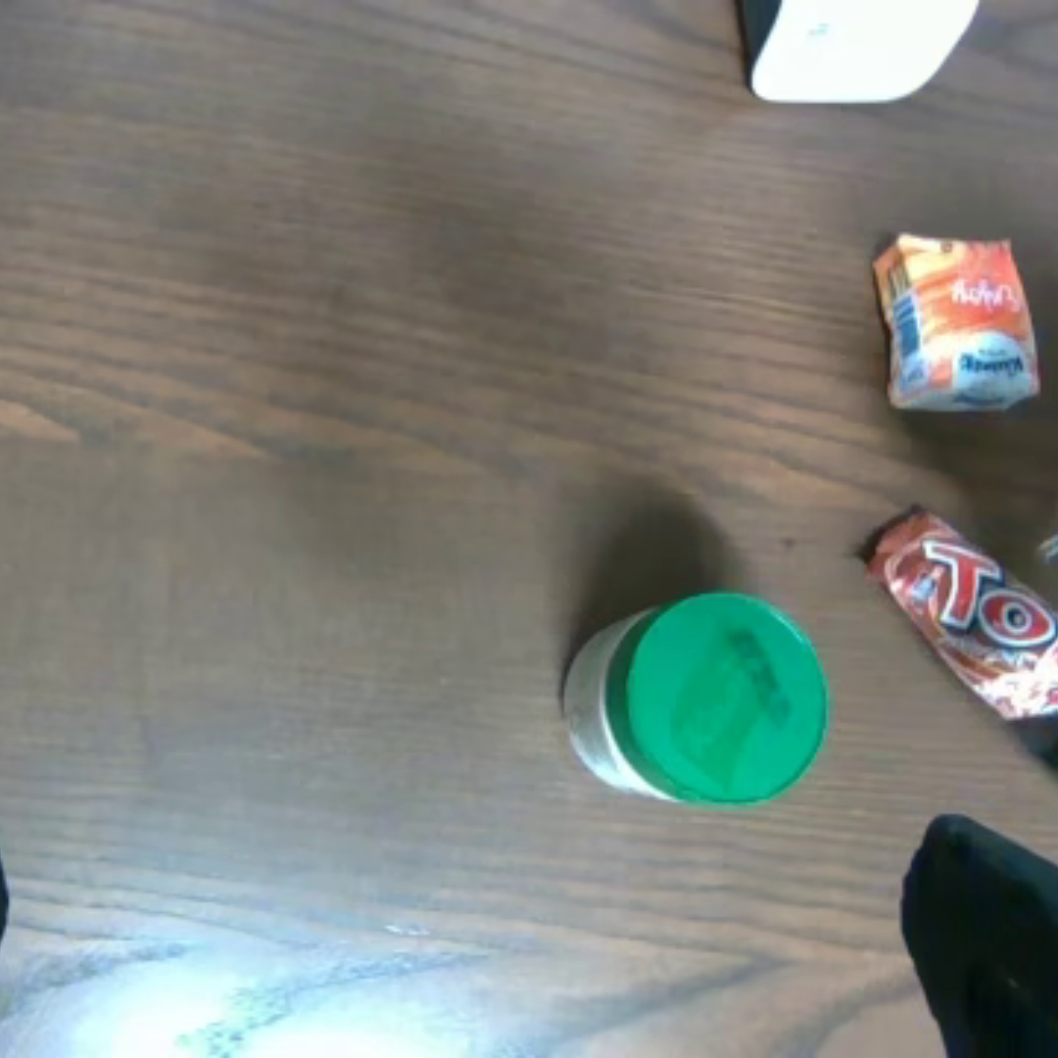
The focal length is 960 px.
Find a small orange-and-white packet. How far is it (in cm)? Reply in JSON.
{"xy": [953, 304], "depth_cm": 39.6}
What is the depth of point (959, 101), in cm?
45.8
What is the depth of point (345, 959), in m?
0.344
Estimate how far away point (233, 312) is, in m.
0.388
